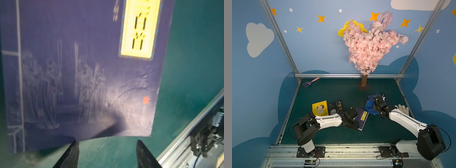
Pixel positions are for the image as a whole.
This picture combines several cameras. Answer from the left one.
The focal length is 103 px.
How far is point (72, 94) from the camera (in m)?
0.083
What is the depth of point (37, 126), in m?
0.077
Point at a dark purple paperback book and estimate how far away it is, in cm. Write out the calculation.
Pixel: (73, 63)
Endpoints: (2, 68), (162, 68)
Size in pixels = 162 - 2 = 160 px
Physical size ~ 12.5 cm
Depth = focal length * physical size / size in pixels = 103 * 12.5 / 160 = 8.0 cm
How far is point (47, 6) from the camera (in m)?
0.068
